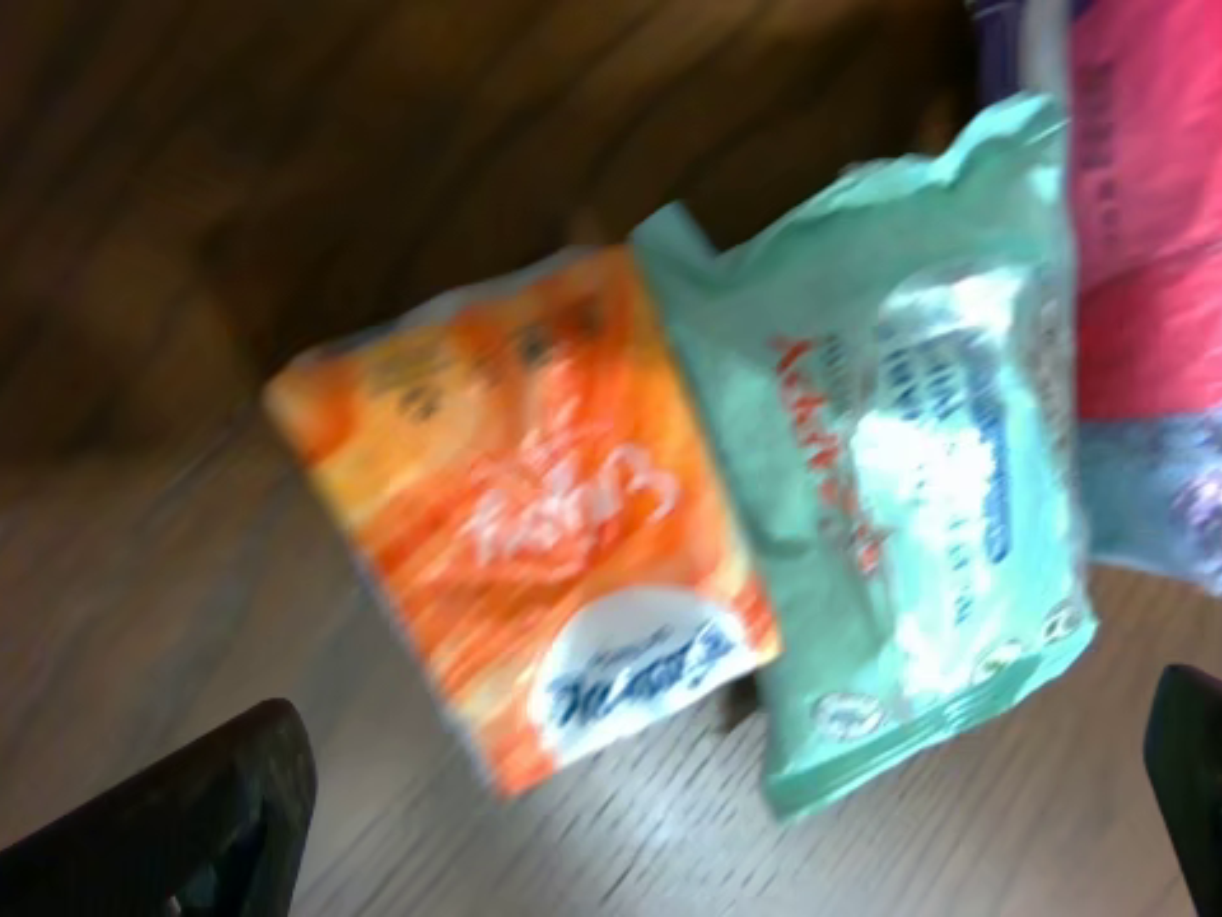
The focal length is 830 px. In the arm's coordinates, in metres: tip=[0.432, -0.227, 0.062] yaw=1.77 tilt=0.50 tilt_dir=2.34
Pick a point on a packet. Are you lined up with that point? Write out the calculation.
Packet: at (492, 429)
Going straight down, the gripper lands at: (608, 641)
Gap right in the image ≈ -0.016 m
Gap up in the image ≈ 0.035 m
Image right, in the arm's axes = (cos(yaw), sin(yaw)) = (cos(1.77), sin(1.77)) = (-0.198, 0.980)
Image up, in the arm's axes = (-sin(yaw), cos(yaw)) = (-0.980, -0.198)
Move = gap right × image right + gap up × image up = -0.016 × (-0.198, 0.980) + 0.035 × (-0.980, -0.198) = (-0.031, -0.023) m
Goal = tip + move = (0.432, -0.227) + (-0.031, -0.023) = (0.401, -0.250) m
Distance to move = √((-0.031)² + (-0.023)²) = 0.039 m
Lined up (within 0.02 m)? 0.039 ≥ 0.02, so no
